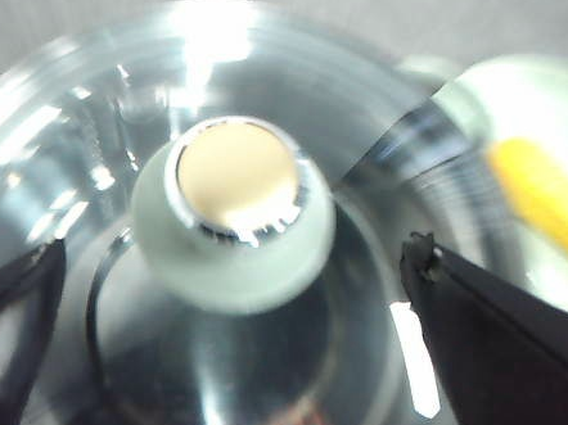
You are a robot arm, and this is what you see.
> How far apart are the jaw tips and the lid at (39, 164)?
6.5 in
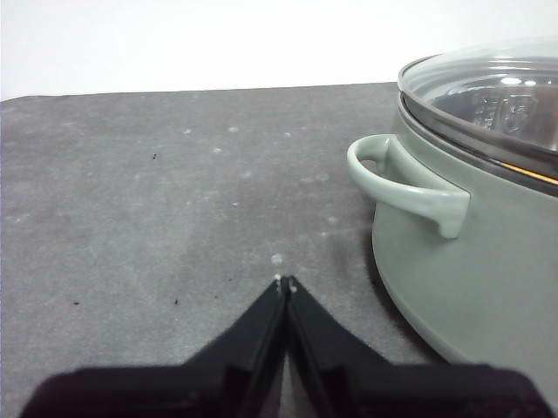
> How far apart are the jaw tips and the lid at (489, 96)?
10.2 in
